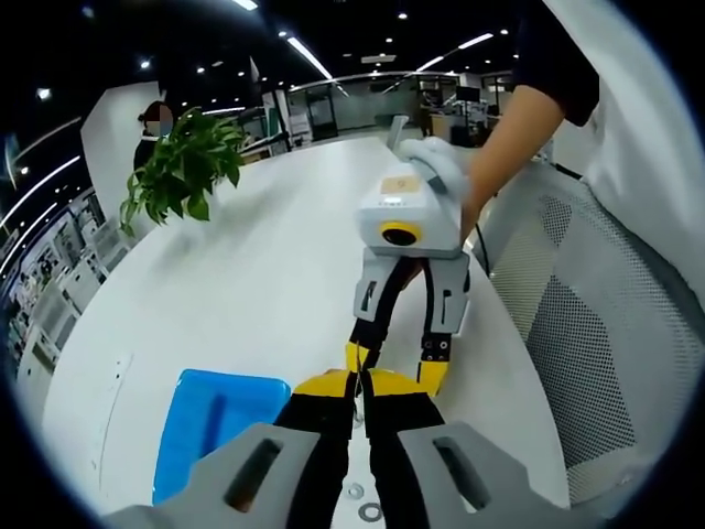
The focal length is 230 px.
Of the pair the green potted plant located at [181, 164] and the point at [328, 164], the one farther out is the point at [328, 164].
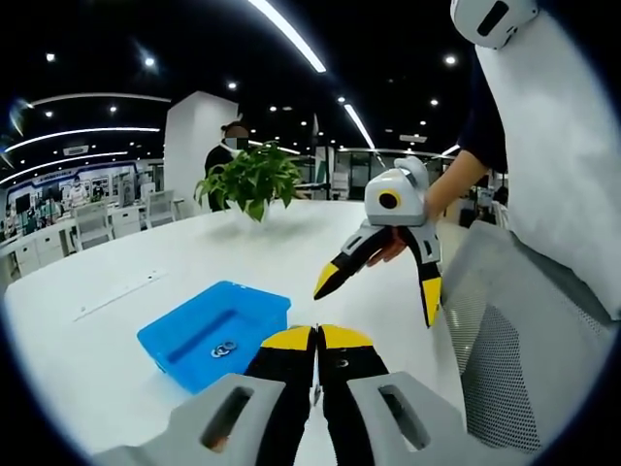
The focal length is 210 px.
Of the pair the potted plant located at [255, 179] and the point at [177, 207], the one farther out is the point at [177, 207].
